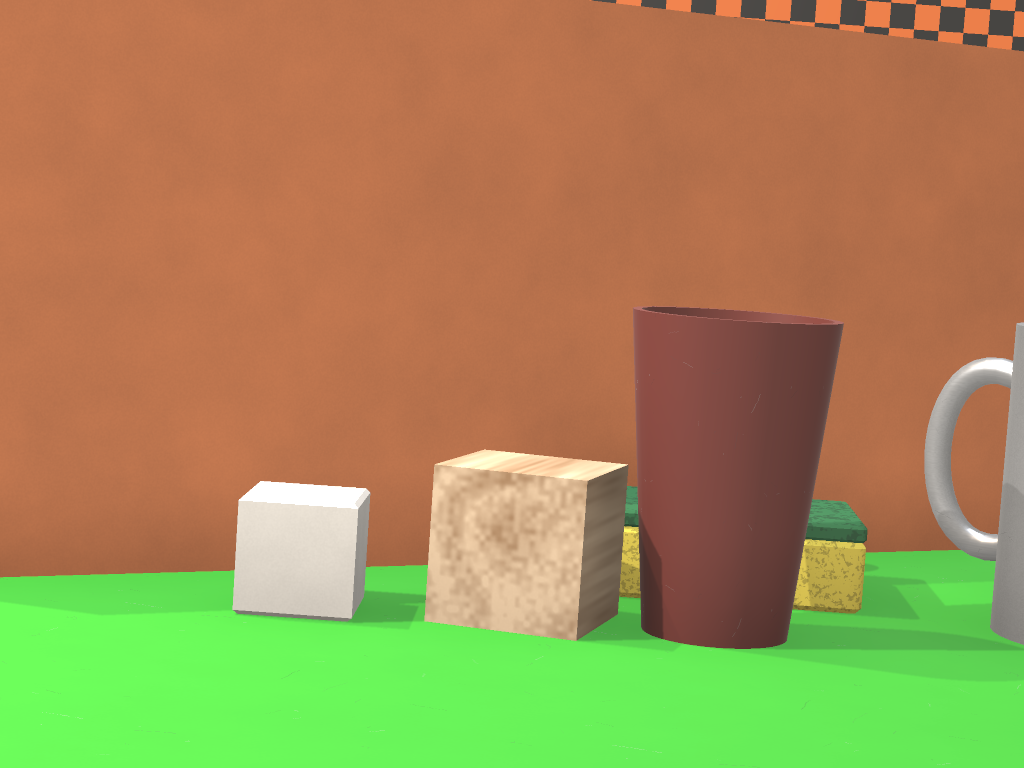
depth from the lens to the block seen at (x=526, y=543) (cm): 71.5
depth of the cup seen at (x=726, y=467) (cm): 70.5
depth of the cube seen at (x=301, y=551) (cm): 71.6
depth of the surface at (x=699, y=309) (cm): 76.1
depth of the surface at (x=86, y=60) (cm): 75.0
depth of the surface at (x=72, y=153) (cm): 75.1
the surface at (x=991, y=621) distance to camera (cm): 78.2
